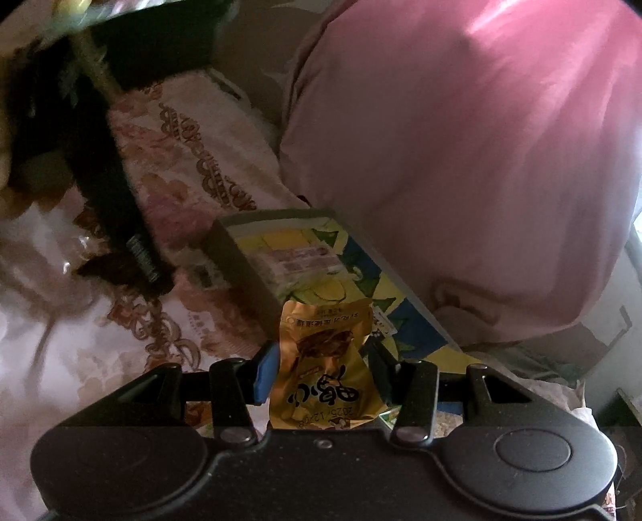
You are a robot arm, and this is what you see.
What's the depth to the big pink pillow at <462, 160> (centimeters)? Return JSON.
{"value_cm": 53}
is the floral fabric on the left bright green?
No, it's a pale pinkish cream with reddish-brown patterns.
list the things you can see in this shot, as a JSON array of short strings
["gold snack packet", "open box with lemon pattern inside", "small clear packet", "large pink bundle", "floral fabric", "long black object", "black gripper"]
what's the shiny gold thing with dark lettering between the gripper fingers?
It's a small foil packet, apparently a snack.
